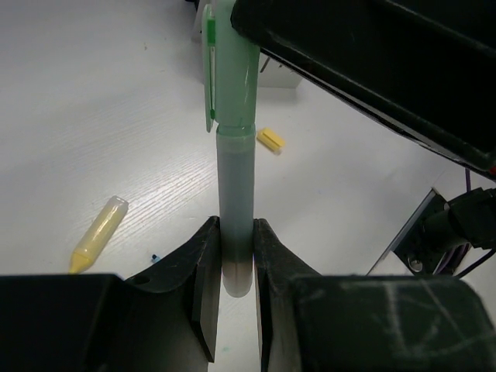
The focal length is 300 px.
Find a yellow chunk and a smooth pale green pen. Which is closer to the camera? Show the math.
Yellow chunk: at (266, 136), depth: about 49.1 cm
Smooth pale green pen: at (233, 56), depth: about 9.0 cm
Compare the depths: 9.0 < 49.1
Closer to the camera: smooth pale green pen
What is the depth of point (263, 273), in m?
0.08
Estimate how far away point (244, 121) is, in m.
0.10
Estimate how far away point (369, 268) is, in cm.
47.0
